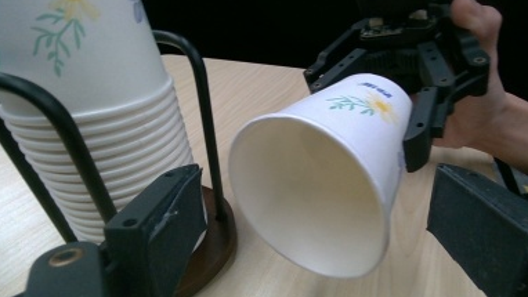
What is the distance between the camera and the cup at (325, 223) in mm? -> 121 mm.
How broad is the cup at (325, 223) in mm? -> 61 mm.
